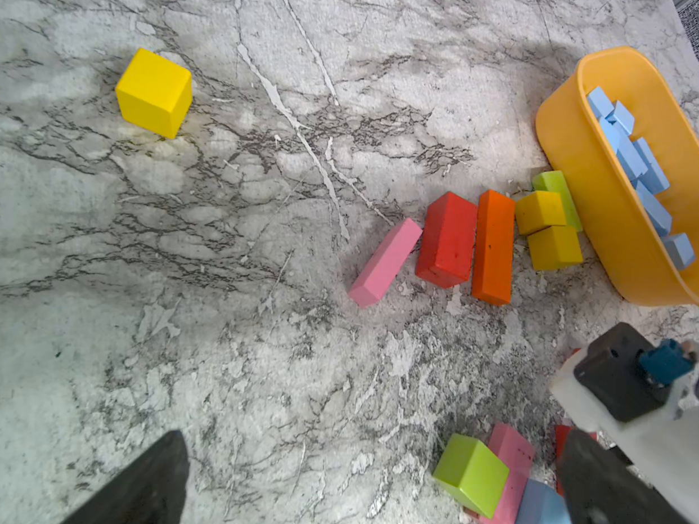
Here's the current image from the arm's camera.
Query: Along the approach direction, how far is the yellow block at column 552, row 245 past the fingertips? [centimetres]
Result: ~21.4 cm
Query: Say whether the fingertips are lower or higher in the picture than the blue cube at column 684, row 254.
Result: Lower
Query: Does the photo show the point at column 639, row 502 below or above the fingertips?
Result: Below
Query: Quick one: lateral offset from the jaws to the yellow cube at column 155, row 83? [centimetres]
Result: Left: 11.8 cm
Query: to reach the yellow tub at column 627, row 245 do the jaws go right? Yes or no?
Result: Yes
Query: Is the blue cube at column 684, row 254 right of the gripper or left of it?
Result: Right
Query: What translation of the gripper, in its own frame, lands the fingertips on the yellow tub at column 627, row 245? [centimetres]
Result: Right: 23.1 cm; down: 7.3 cm; forward: 23.3 cm
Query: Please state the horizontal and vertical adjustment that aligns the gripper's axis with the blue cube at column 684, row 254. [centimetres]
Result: Right: 32.0 cm; down: 10.3 cm
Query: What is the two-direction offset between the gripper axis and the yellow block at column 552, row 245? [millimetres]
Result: Right: 154 mm; down: 63 mm
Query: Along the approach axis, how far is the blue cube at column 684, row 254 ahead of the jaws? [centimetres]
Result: ~27.0 cm
